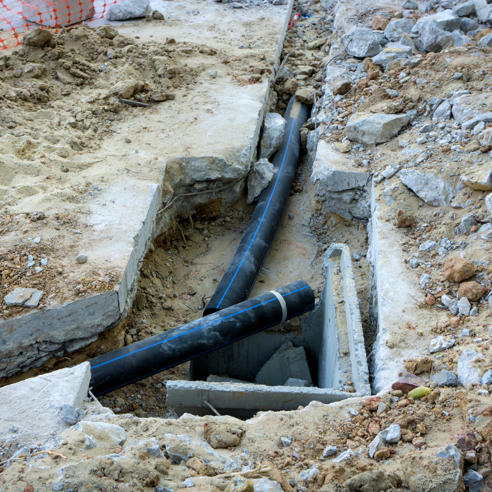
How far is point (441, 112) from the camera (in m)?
4.789
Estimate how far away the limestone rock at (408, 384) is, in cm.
268.8
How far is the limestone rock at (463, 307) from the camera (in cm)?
304.1
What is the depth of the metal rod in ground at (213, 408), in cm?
301.5
